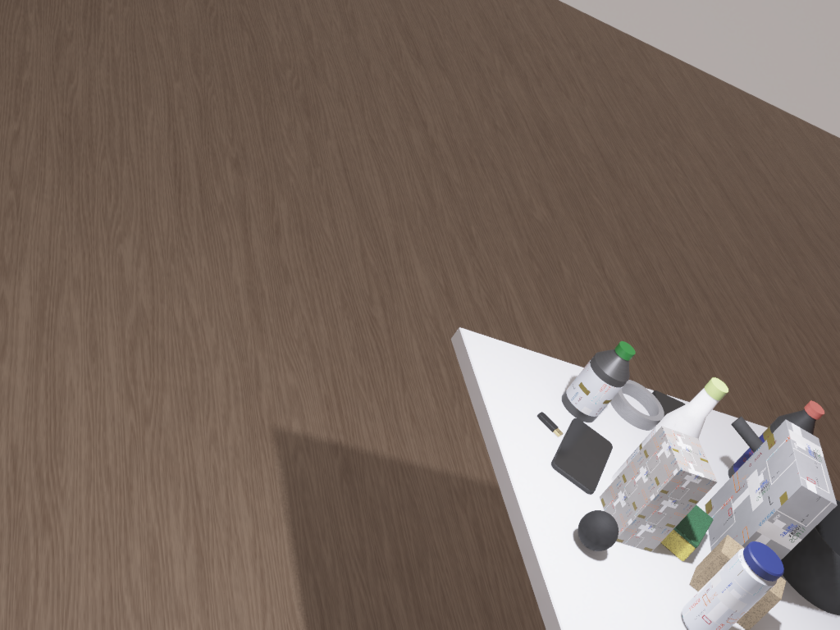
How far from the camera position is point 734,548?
183.7cm

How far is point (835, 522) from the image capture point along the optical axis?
6.899 ft

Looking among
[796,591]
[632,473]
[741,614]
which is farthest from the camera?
[796,591]

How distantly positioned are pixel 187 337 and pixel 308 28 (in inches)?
78.14

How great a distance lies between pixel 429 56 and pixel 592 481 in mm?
3248

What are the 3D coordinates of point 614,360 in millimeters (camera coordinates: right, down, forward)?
(305, 71, 1996)

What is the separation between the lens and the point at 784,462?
1.88 metres

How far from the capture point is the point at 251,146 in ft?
11.84

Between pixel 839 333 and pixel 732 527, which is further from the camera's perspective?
pixel 839 333

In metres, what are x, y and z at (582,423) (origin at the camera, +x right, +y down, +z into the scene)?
(0.258, 0.172, 2.020)

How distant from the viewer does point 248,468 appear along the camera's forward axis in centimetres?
258.0

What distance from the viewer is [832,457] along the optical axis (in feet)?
13.39

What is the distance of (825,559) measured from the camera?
195.6 cm

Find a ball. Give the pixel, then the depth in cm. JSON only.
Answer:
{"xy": [598, 530], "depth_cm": 175.1}

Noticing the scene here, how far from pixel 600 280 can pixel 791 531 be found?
2.35 m

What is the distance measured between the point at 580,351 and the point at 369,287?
28.38 inches

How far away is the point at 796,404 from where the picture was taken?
13.925ft

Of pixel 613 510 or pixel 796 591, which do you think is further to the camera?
pixel 796 591
